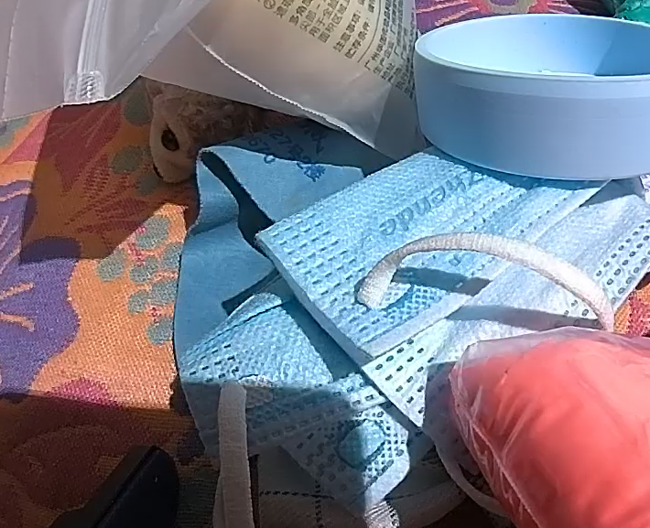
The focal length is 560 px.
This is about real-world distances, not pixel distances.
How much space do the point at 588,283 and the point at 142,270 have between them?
112 millimetres

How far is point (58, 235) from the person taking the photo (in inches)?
6.24

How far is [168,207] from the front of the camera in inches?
6.28

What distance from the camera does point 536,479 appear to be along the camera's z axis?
6.4cm

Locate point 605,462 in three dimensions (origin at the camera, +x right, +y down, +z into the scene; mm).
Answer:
(33, 24, 58)

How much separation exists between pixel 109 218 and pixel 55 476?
0.077 m

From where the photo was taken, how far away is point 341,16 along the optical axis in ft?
0.348

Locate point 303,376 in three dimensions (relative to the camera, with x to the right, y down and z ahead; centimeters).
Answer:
(-0.4, 1.9, 9.2)

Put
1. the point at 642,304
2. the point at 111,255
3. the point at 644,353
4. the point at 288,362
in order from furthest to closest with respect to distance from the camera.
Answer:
the point at 111,255 > the point at 642,304 > the point at 288,362 > the point at 644,353

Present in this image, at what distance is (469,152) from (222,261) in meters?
0.067

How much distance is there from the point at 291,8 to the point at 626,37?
8.6 cm

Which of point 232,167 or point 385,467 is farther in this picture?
point 232,167

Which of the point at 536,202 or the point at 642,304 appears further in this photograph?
the point at 642,304

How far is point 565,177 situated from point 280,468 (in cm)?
7.3

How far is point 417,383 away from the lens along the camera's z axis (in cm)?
8.6

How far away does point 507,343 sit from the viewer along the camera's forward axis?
8.1 cm

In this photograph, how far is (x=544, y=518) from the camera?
6.1 cm

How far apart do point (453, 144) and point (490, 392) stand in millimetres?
51

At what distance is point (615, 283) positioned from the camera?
0.087 m

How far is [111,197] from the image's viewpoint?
0.542 ft

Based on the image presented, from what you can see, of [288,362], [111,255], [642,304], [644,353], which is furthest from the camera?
[111,255]

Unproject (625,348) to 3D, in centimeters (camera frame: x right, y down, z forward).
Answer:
(4.4, 1.2, 7.3)

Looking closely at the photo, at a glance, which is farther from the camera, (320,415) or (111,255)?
(111,255)
